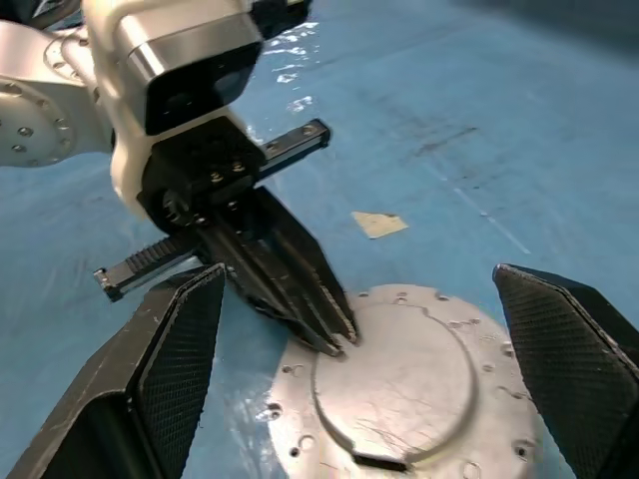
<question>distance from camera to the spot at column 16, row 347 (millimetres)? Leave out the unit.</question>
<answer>235</answer>
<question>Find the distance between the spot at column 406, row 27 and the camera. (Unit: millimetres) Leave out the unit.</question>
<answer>459</answer>
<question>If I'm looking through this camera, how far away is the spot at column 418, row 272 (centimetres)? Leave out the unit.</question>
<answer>22.6</answer>
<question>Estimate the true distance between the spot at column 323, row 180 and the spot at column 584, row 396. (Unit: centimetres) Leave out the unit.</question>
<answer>24.2</answer>
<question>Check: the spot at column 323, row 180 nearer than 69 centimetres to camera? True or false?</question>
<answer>true</answer>
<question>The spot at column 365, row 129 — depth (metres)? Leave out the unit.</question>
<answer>0.333</answer>
